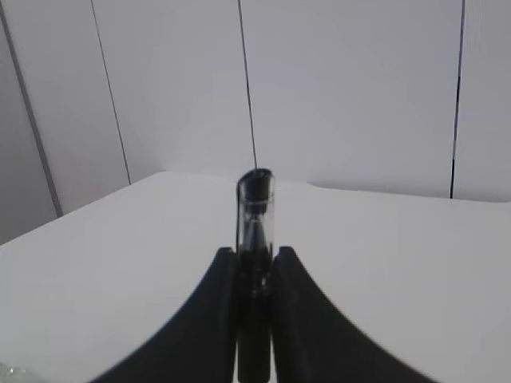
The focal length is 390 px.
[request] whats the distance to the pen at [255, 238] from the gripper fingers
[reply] 1.5 cm
